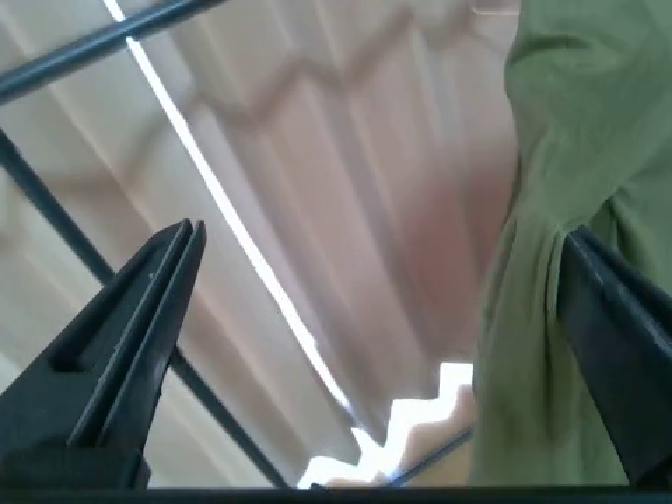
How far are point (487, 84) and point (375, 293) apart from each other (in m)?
0.432

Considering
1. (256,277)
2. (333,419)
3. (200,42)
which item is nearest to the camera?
(200,42)

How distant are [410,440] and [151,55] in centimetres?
103.0

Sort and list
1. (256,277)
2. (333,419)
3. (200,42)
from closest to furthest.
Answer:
(200,42) → (256,277) → (333,419)

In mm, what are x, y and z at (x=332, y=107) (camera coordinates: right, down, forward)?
(-8, -216, 678)

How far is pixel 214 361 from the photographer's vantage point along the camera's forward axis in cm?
86.4

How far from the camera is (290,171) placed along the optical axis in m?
0.735

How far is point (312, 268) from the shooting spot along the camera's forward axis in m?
0.834

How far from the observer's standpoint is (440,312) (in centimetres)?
100.3

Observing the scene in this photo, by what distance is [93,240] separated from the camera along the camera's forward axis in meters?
0.642

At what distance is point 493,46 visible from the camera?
2.495 ft

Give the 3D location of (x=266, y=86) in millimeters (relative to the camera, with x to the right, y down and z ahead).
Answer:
(-101, -236, 645)

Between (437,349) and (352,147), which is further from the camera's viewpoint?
(437,349)

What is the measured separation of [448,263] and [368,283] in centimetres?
18.6

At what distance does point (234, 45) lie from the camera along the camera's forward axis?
608 millimetres

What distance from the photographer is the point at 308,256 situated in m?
0.820

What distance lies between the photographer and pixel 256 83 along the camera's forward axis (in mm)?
642

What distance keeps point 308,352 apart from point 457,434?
1.650 feet

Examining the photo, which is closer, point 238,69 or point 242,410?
point 238,69

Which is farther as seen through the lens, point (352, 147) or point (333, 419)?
point (333, 419)

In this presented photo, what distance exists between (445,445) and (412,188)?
678 millimetres

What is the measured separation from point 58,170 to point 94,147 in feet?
0.184

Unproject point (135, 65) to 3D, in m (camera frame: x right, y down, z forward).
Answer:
(-0.244, -0.225, 0.542)
